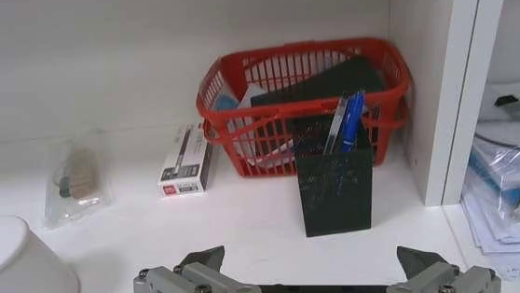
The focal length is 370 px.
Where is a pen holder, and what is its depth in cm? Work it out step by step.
Location: (334, 181)
Edges: (297, 178), (371, 169)
Size in pixels = √((371 − 297)² + (178 − 169)²) = 75 px
True size ≈ 7.1 cm
Depth = focal length × true size / size in pixels = 370 × 7.1 / 75 = 35.0 cm
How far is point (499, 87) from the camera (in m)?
0.54
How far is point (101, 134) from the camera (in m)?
0.62
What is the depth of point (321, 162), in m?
0.34
